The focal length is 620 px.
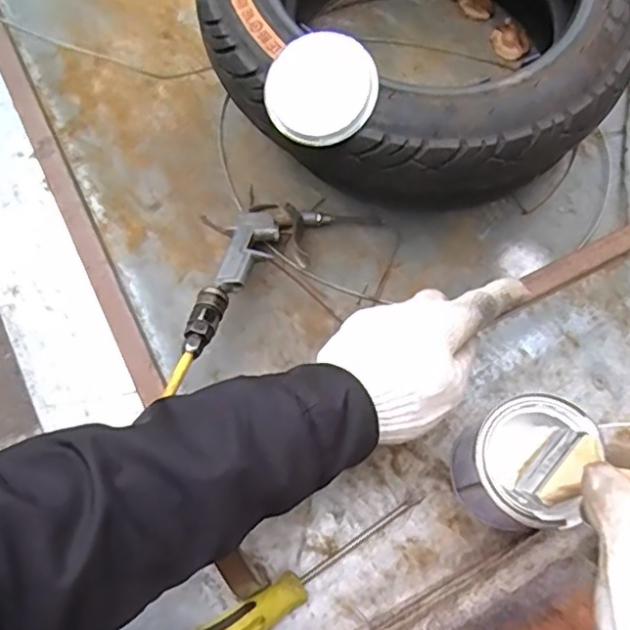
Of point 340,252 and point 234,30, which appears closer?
point 234,30

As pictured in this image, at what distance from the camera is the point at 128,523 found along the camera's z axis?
0.278 metres

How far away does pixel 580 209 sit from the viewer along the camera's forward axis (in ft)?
1.946

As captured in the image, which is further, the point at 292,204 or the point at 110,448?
the point at 292,204

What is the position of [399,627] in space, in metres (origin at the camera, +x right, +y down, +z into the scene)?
(0.063, 0.232, 0.463)

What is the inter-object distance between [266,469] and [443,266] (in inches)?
12.57

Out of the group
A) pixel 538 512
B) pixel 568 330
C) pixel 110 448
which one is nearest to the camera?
pixel 110 448

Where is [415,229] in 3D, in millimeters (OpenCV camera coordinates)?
(94, -81, 587)

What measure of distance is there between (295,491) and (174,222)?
1.073ft

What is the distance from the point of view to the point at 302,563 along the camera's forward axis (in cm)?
48.5

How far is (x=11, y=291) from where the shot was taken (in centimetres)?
55.2

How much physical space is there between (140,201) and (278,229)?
139mm

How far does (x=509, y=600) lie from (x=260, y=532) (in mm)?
194

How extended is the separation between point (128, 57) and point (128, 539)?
21.14 inches

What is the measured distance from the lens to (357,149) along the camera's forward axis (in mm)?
449

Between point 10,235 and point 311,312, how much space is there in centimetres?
28.6

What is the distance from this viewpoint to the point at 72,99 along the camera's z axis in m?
0.630

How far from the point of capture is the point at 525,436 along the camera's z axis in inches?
18.13

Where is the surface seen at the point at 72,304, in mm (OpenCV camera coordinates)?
(-214, -9, 552)

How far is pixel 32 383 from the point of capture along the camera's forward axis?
20.58 inches

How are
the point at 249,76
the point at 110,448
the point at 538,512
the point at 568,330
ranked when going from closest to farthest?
the point at 110,448
the point at 538,512
the point at 249,76
the point at 568,330

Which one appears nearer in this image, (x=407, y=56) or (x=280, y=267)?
(x=280, y=267)

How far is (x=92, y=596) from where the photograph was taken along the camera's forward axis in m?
0.262
